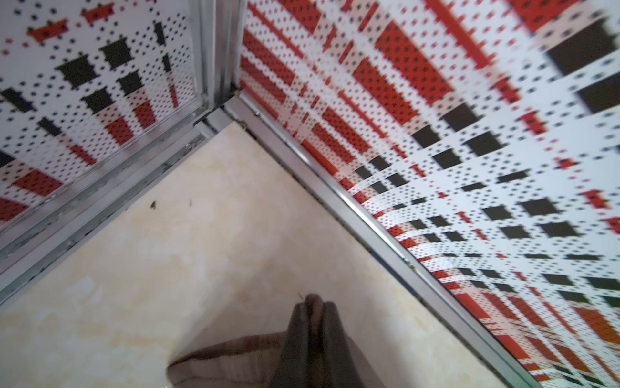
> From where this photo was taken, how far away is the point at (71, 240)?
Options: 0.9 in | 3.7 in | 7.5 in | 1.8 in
7.5 in
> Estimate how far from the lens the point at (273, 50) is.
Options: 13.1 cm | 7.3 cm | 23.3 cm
23.3 cm
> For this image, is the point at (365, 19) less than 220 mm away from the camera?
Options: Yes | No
Yes
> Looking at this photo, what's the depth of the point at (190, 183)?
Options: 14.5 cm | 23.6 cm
23.6 cm
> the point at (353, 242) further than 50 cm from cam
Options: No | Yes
No
